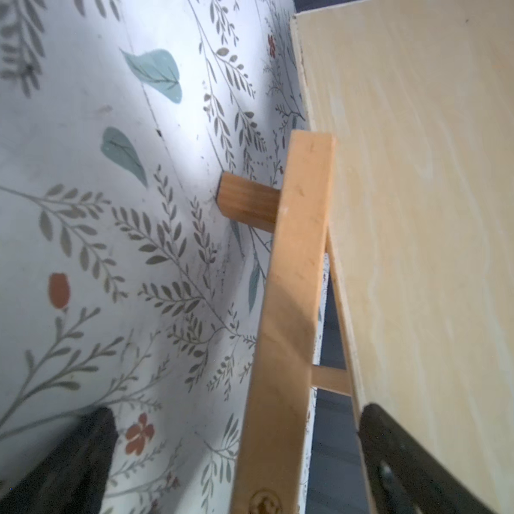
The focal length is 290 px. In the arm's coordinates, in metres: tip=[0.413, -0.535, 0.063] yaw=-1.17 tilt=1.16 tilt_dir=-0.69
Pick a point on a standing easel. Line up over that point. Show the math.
Standing easel: at (296, 290)
Where the gripper would land: (145, 394)
Offset right in the image: about 0.024 m
Offset up in the image: about 0.039 m
Image right, in the arm's axes = (cos(yaw), sin(yaw)) = (cos(-1.17), sin(-1.17)) = (0.390, -0.921)
Image up, in the arm's axes = (-sin(yaw), cos(yaw)) = (0.921, 0.390)
Move = offset right * image right + offset up * image up = 0.024 * (0.390, -0.921) + 0.039 * (0.921, 0.390) = (0.045, -0.007) m
Target = tip + move = (0.413, -0.535) + (0.045, -0.007) = (0.458, -0.542) m
Distance to move = sqrt(0.045^2 + (-0.007)^2) = 0.046 m
Lined up already (within 0.02 m)? 0.046 >= 0.02, so no
